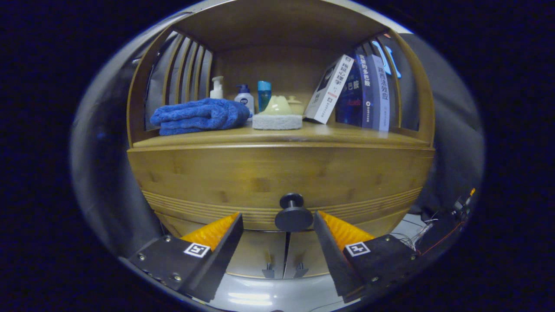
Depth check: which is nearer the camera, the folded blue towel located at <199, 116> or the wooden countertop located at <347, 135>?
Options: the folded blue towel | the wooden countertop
the wooden countertop

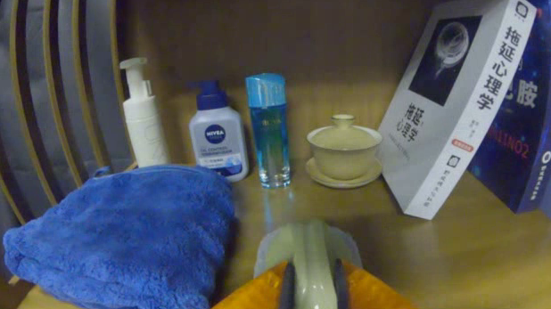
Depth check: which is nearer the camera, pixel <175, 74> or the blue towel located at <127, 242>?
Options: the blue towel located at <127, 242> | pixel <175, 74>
the blue towel located at <127, 242>

